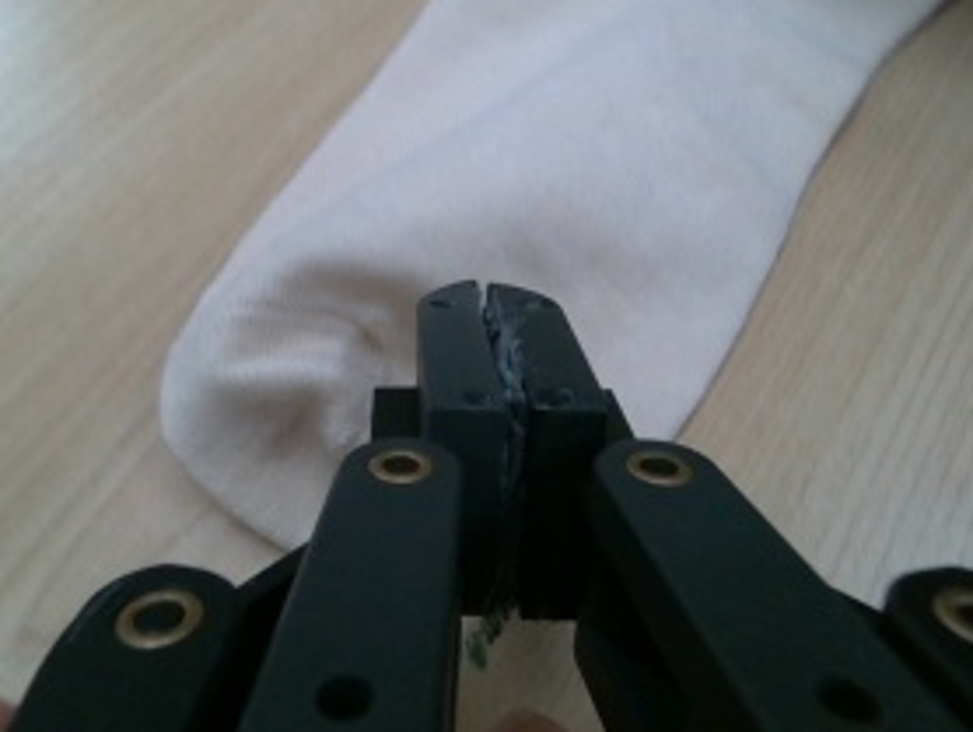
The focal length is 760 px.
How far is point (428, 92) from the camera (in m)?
0.140
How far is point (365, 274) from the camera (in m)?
0.101
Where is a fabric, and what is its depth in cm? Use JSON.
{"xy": [572, 152], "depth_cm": 12.9}
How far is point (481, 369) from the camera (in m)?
0.083
